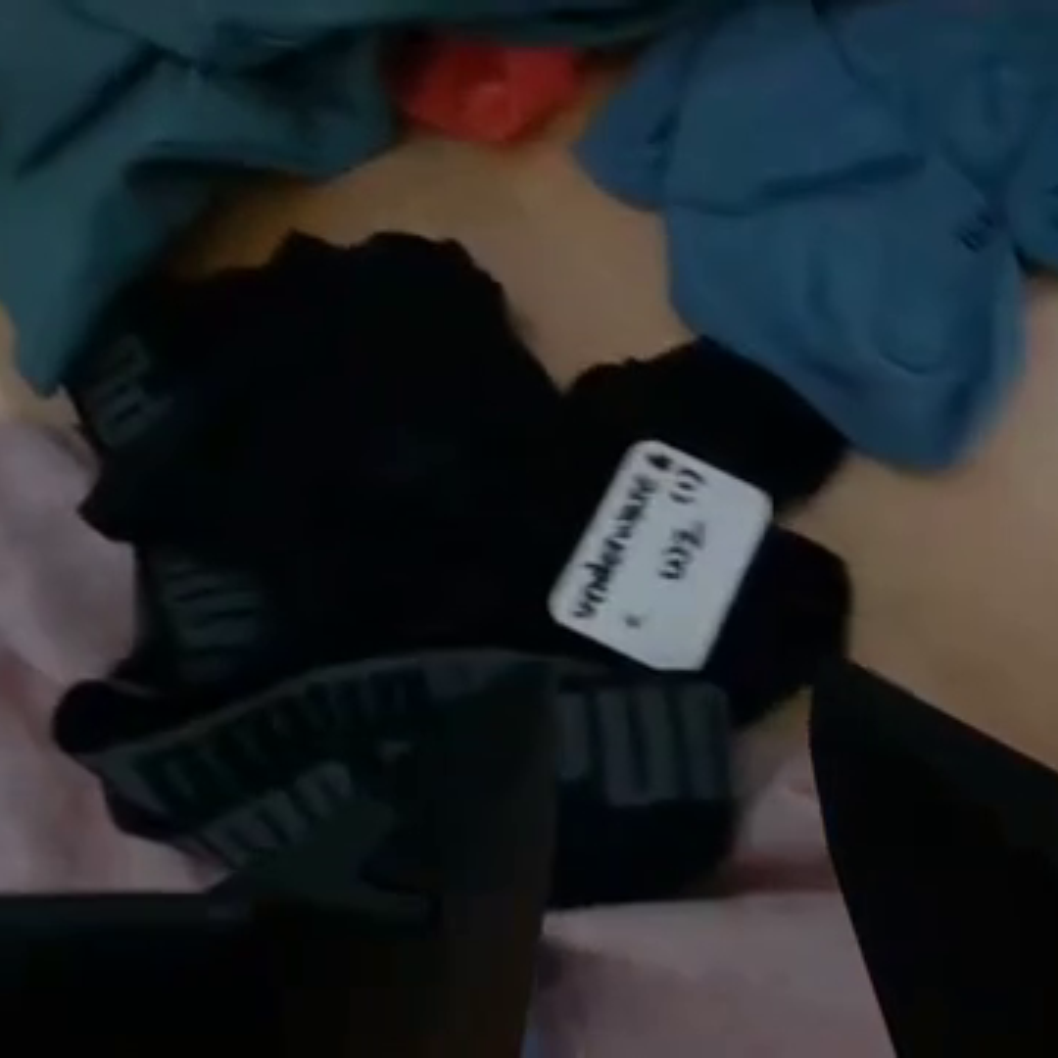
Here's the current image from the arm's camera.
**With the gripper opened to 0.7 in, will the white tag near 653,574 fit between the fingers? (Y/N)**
N

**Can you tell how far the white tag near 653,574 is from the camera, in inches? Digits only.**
8.5

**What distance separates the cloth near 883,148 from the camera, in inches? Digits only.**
9.6

